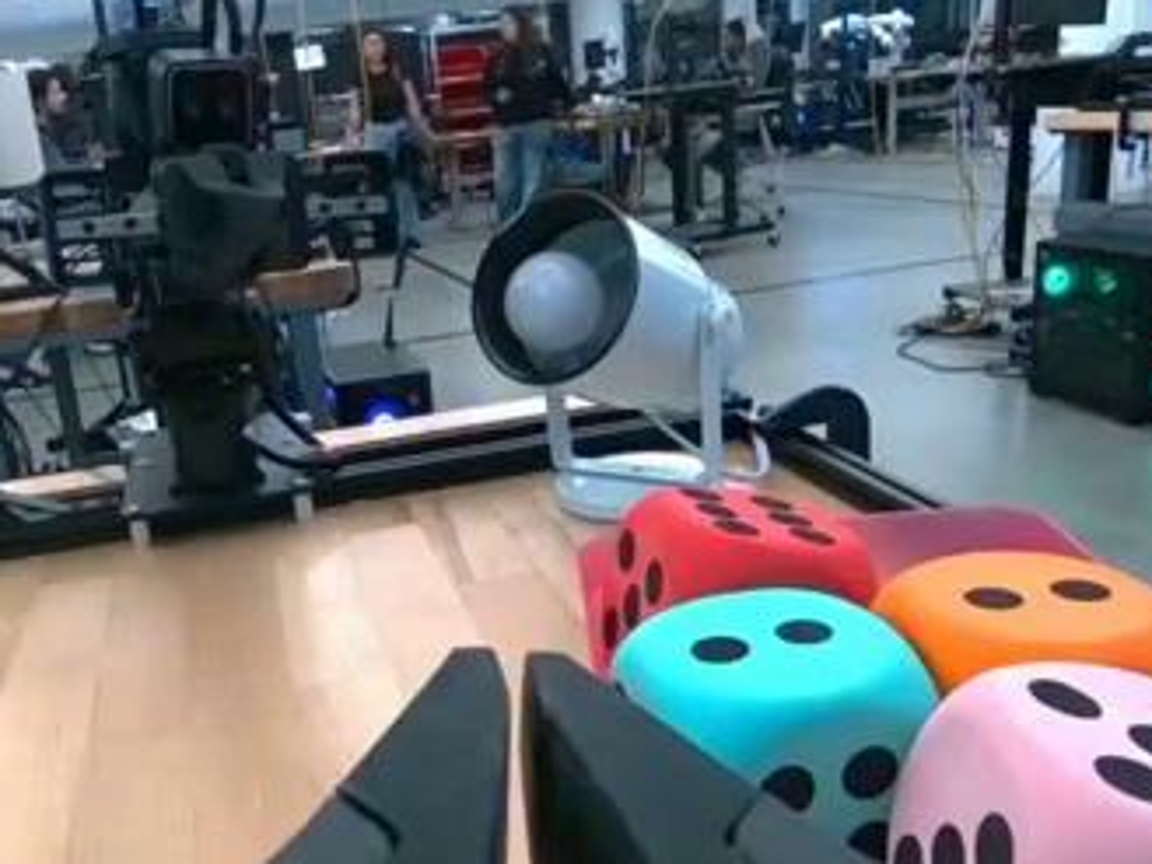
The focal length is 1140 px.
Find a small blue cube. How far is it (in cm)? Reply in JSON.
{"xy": [765, 669], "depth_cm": 32.4}
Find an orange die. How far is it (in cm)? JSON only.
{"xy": [992, 613], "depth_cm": 33.9}
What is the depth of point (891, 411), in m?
3.48
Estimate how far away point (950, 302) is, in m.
4.25
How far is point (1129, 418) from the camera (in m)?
3.16
